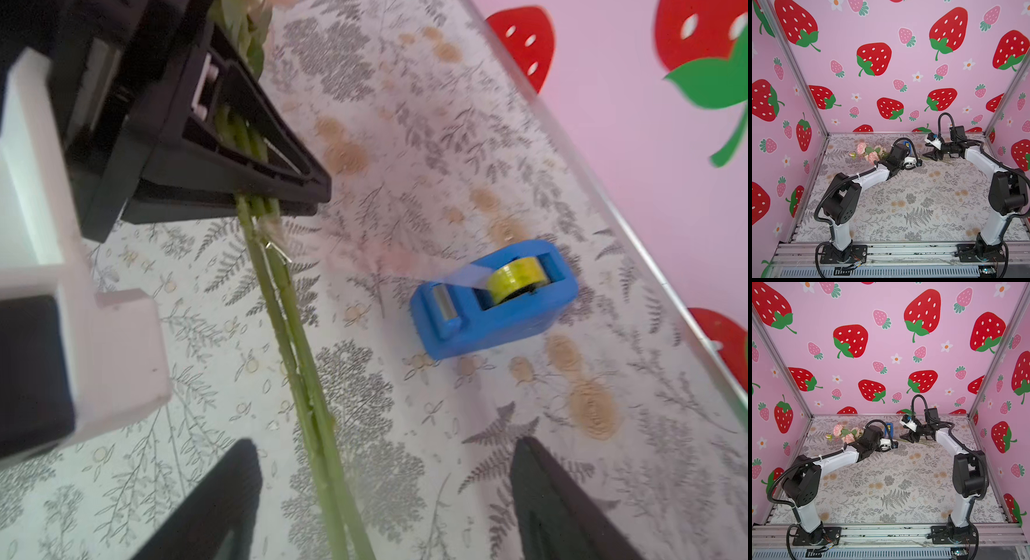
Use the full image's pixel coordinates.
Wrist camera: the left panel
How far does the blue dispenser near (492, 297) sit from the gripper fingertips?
It's 20.9 cm.
